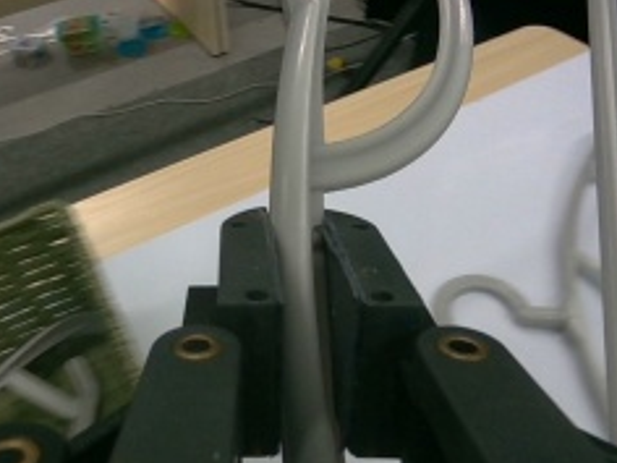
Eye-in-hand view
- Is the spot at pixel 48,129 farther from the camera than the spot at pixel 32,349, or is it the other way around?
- the spot at pixel 48,129
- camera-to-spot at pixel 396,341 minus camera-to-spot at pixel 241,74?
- around -178.8 centimetres
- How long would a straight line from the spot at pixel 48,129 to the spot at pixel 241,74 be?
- around 64.6 centimetres
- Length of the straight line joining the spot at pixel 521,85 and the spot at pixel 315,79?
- around 55.1 centimetres
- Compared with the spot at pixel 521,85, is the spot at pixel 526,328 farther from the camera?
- no
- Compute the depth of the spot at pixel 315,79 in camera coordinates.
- around 12.4 centimetres
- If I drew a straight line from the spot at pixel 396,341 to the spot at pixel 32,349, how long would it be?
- around 33.6 centimetres
